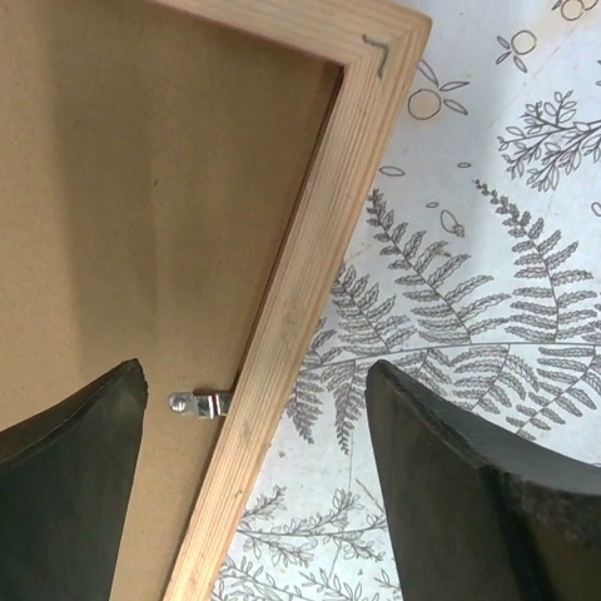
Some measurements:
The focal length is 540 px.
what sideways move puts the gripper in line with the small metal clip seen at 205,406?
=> 1.6 cm left
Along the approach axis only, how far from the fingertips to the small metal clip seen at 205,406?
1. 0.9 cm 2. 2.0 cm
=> 1
